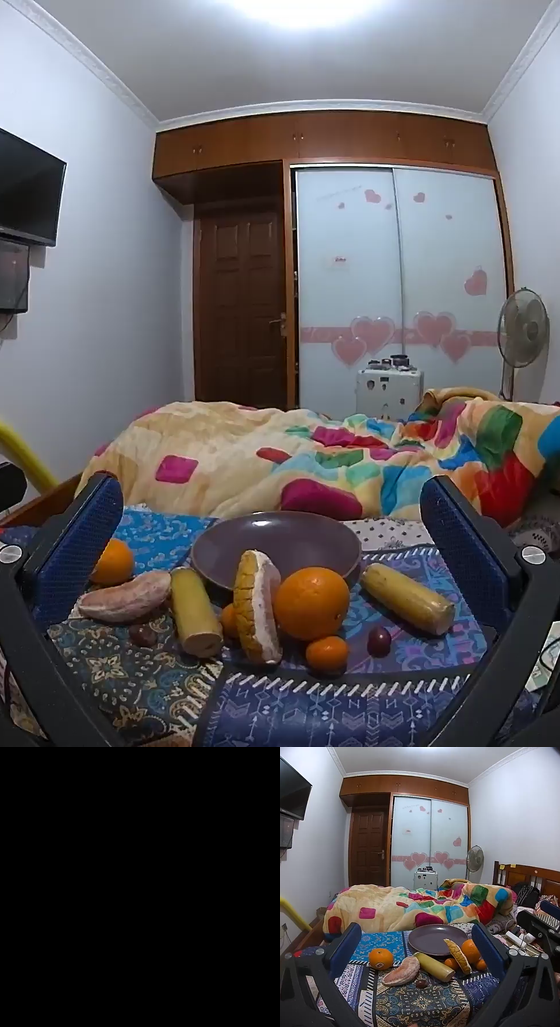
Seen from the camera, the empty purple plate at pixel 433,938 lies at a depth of 1.4ft.
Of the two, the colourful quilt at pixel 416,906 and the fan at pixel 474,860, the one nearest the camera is the colourful quilt.
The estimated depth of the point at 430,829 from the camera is 7.3ft.
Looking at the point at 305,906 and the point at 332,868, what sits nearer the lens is the point at 305,906.
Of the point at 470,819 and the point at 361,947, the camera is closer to the point at 361,947.
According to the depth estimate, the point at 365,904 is 2.5ft from the camera.
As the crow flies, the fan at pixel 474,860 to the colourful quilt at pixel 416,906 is 5.1ft.
